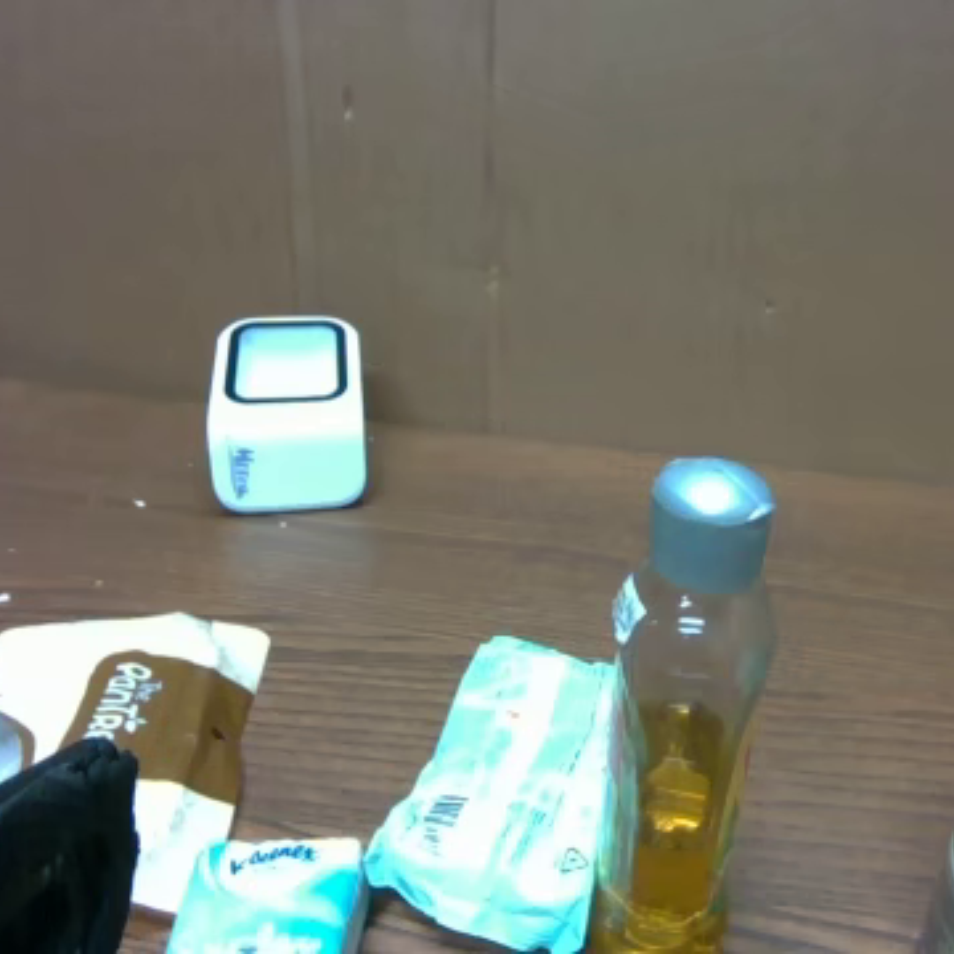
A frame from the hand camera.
### Which way is the bottle seen at <692, 610> from the fingertips, left or right, and how far? Answer in a sentence.
I'd say 2.6 cm right.

### Which way is the teal wipes pack seen at <274, 899> from the fingertips, left or right, and how far? Answer in a sentence.
I'd say 9.5 cm left.

### Quick check: fingertips to the teal wipes pack seen at <274, 899>, along the approach axis, how far? Tell me briefly.
Roughly 10.7 cm ahead of the tips.

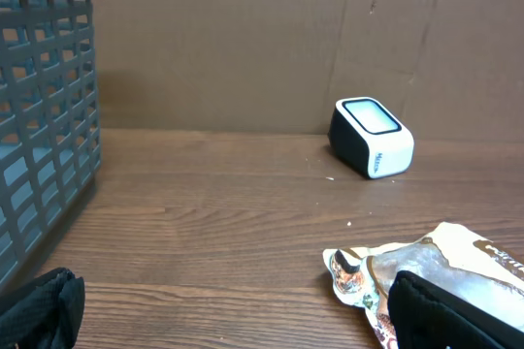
### Which way is the crinkled snack bag seen at <452, 257> from the fingertips, left or right, and how far? Answer in a sentence.
I'd say 21.3 cm right.

### Quick check: fingertips to the crinkled snack bag seen at <452, 257>, along the approach axis, how far? Tell me briefly.
Roughly 16.2 cm ahead of the tips.

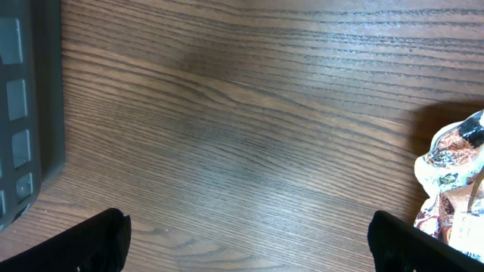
### Which way is the packet seen at <449, 219> from the fingertips, left or right, and how far? Answer in a sentence.
I'd say 15.0 cm right.

### Quick check: fingertips to the packet seen at <449, 219>, along the approach axis, how far? Tell me briefly.
Roughly 6.1 cm ahead of the tips.

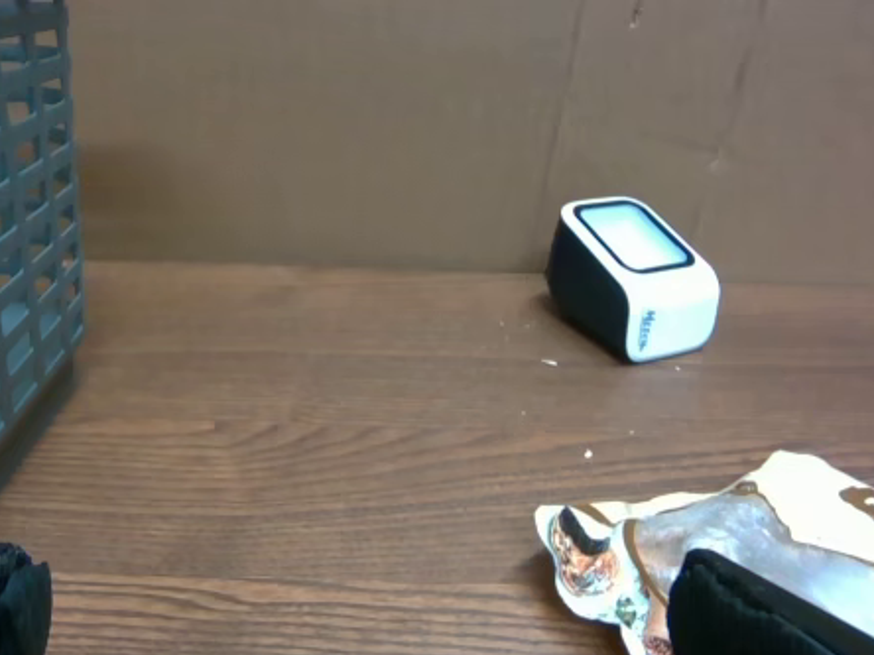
### Which way is the crinkled snack bag seen at <798, 522> from the fingertips, left or right, and how far? Answer in a sentence.
I'd say 21.3 cm right.

### Quick check: fingertips to the crinkled snack bag seen at <798, 522>, along the approach axis, how far? Tell me briefly.
Roughly 16.3 cm ahead of the tips.

